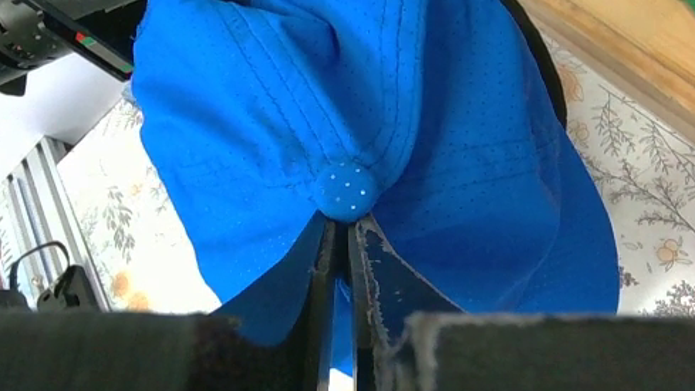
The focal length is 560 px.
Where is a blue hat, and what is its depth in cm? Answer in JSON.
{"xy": [364, 78], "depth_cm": 15.7}
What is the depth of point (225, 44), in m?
0.161
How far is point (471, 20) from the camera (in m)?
0.172
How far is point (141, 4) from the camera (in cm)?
25.3
